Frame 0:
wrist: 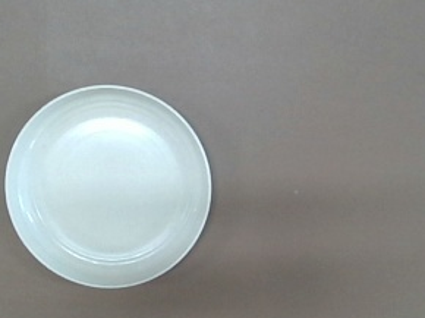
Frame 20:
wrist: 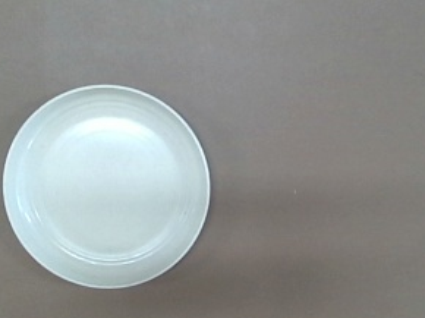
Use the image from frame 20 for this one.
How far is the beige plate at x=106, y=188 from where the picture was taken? 22.1 in.
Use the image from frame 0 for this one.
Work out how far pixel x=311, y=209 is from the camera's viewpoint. 22.8 in.
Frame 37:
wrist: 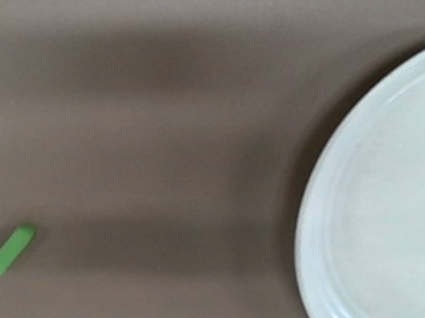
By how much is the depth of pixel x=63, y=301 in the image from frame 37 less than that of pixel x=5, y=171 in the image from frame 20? 9.3 in.
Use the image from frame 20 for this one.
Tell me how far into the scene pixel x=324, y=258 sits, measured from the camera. 22.9 in.
